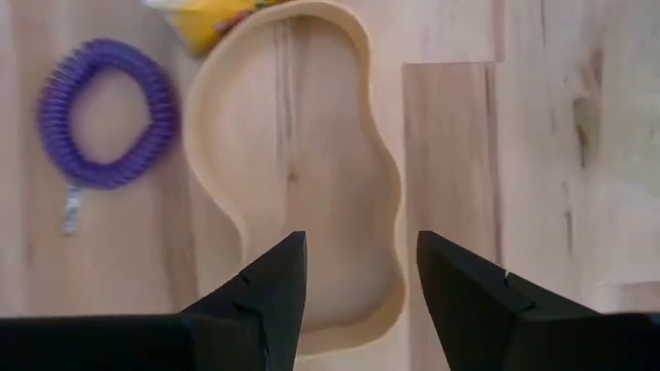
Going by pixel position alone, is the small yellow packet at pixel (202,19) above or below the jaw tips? In the photo, the small yellow packet at pixel (202,19) is above the jaw tips.
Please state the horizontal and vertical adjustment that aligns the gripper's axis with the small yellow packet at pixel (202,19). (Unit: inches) The sideways and vertical offset from the gripper's axis to the small yellow packet at pixel (202,19) is 2.1 inches to the left and 2.7 inches up.
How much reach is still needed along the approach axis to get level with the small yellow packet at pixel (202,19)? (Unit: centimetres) The forward distance from the fingertips along the gripper's axis to the small yellow packet at pixel (202,19) is 2.4 centimetres.
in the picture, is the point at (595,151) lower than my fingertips No.
